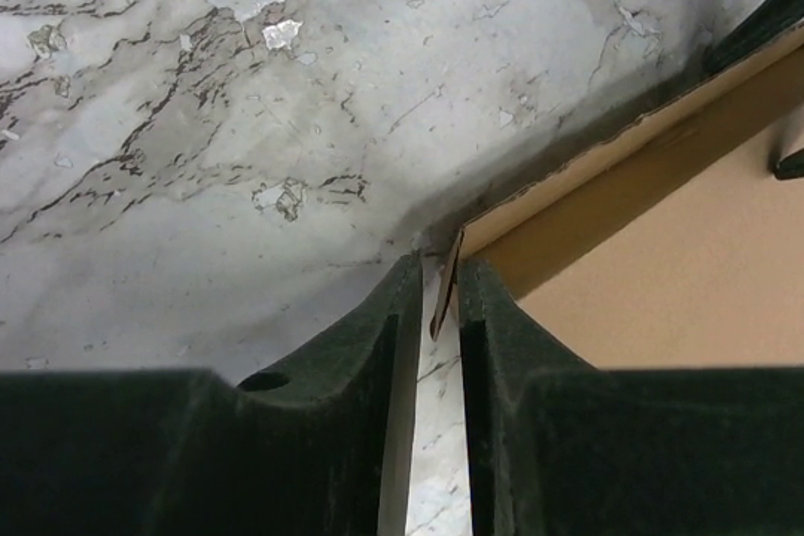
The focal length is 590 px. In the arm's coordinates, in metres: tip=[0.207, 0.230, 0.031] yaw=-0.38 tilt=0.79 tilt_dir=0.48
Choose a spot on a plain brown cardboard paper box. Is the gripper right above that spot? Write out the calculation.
Plain brown cardboard paper box: pixel (664, 250)
Where the gripper would land: (401, 239)
Gap right in the picture ≈ 0.073 m
Gap up in the picture ≈ -0.010 m
Picture right, in the arm's axes = (cos(yaw), sin(yaw)) = (cos(-0.38), sin(-0.38)) = (0.929, -0.371)
Picture up, in the arm's axes = (-sin(yaw), cos(yaw)) = (0.371, 0.929)
Move = gap right × picture right + gap up × picture up = 0.073 × (0.929, -0.371) + (-0.010) × (0.371, 0.929) = (0.064, -0.036) m
New position = tip + move = (0.207, 0.230) + (0.064, -0.036) = (0.271, 0.194) m
Distance to move = √(0.064² + (-0.036)²) = 0.073 m
Lined up (within 0.02 m)? 0.073 ≥ 0.02, so no
